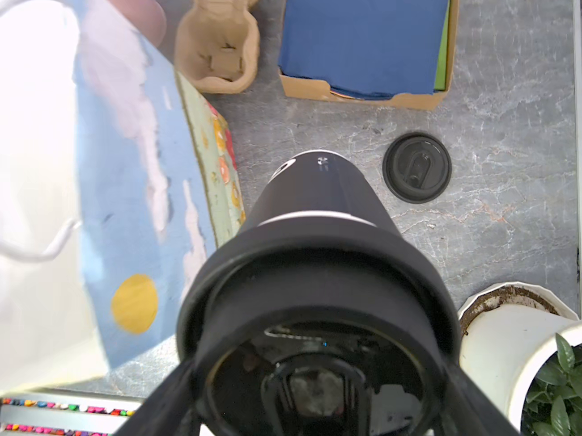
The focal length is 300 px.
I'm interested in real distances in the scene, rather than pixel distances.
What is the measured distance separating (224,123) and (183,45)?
10.3 centimetres

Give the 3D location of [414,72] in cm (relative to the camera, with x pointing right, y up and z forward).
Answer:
(15.3, 16.8, 34.9)

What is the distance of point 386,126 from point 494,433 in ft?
1.272

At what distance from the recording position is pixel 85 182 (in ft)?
0.514

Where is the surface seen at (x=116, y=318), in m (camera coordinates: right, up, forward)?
(-0.087, -0.047, 0.164)

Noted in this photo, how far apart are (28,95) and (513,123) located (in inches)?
19.31

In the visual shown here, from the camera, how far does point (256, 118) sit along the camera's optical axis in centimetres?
42.2

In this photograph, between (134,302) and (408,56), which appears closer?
(134,302)

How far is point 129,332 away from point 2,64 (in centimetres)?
14.9

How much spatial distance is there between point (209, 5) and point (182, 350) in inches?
16.42

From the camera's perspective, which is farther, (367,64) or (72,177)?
(367,64)

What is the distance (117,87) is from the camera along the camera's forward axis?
18.8 cm

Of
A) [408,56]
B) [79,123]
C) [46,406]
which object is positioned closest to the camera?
[79,123]

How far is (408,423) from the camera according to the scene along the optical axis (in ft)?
0.259

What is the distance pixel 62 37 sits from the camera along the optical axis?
0.526 ft

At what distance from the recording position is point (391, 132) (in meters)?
0.397

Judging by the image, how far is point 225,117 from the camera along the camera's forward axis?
427 mm

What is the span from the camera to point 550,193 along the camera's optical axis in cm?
36.9

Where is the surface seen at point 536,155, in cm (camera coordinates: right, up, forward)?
(32.8, 7.8, 37.2)

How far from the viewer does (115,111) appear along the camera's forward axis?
183mm

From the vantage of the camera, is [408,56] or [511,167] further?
[511,167]

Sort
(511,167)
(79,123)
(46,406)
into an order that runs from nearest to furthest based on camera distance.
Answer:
(79,123) → (511,167) → (46,406)

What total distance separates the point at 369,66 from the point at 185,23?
241 millimetres
